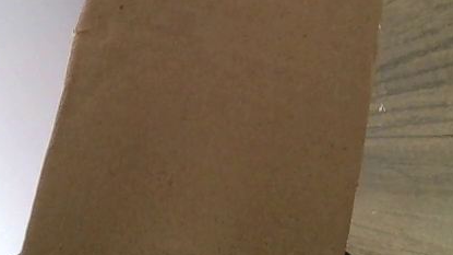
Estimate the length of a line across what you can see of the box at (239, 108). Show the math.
True size ≈ 6.2 cm
Endpoints: (69, 67), (362, 139)
Size in the image = sqrt((362 - 69)^2 + (139 - 67)^2) = 302 px
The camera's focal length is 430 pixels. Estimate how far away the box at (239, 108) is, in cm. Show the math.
Depth = focal length * true size / size in the image = 430 * 6.2 / 302 = 8.8 cm
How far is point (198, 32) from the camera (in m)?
0.089
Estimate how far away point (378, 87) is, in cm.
29.5
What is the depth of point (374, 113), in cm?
30.6
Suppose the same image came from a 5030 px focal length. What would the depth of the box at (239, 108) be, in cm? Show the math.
Depth = focal length * true size / size in the image = 5030 * 6.2 / 302 = 103.3 cm
